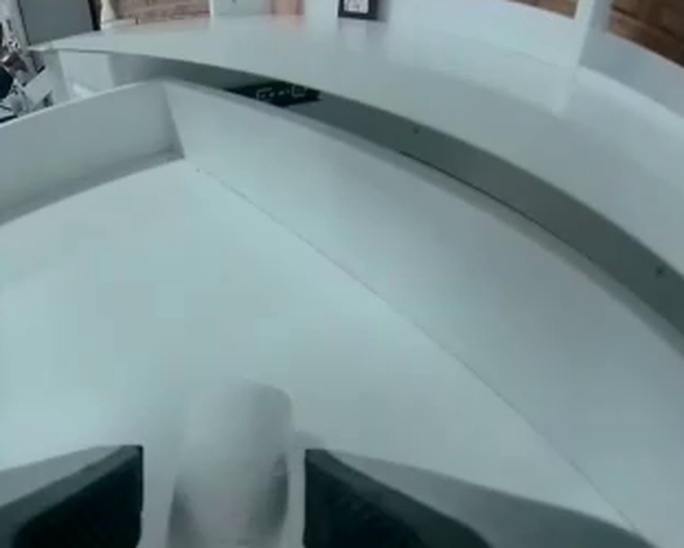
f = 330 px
Q: Locate the drawer floor with one point. If something is missing from the image, reply "unknown".
A: column 110, row 303
Q: Pixel column 277, row 246 is how far from the camera?
A: It's about 22.3 cm away.
